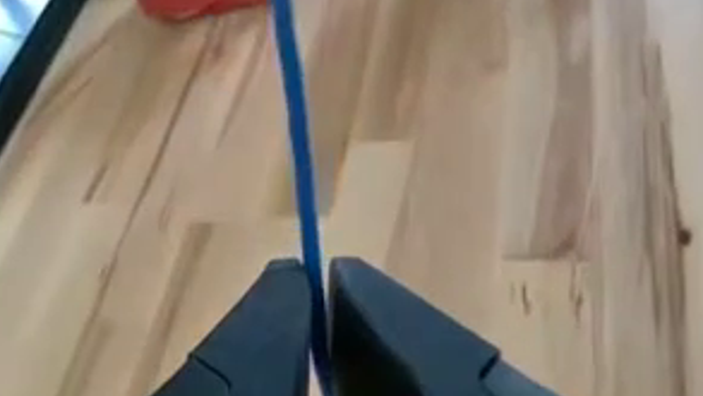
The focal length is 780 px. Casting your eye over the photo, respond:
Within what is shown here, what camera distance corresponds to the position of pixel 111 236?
46.1cm

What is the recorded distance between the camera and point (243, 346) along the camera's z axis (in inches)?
3.00

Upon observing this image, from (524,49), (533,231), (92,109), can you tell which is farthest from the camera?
(92,109)

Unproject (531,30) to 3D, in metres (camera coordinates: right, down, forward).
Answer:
(0.103, -0.099, 0.473)

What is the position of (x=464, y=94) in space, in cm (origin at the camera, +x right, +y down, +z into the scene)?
(6.2, -5.9, 45.5)

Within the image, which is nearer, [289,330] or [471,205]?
[289,330]

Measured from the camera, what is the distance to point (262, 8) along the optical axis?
565mm

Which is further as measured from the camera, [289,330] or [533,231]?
[533,231]

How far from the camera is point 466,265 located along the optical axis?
1.262ft

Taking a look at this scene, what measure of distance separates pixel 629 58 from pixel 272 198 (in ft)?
0.68

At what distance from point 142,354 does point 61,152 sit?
19.4 centimetres

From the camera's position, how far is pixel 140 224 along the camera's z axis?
0.46 meters

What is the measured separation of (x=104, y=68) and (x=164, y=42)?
0.05 meters

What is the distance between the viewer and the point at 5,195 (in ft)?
1.69

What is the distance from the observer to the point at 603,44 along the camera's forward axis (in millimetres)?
450

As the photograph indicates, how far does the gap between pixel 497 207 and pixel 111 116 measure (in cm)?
28.4

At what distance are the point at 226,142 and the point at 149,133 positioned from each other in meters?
0.06

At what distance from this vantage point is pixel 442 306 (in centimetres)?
37.4

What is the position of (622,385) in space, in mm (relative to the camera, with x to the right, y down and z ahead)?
(106, 74, 331)

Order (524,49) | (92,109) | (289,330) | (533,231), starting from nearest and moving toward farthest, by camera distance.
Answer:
(289,330) → (533,231) → (524,49) → (92,109)

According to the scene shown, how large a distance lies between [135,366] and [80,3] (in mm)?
378

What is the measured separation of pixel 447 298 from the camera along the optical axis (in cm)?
37.6

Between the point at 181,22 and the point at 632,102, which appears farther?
the point at 181,22
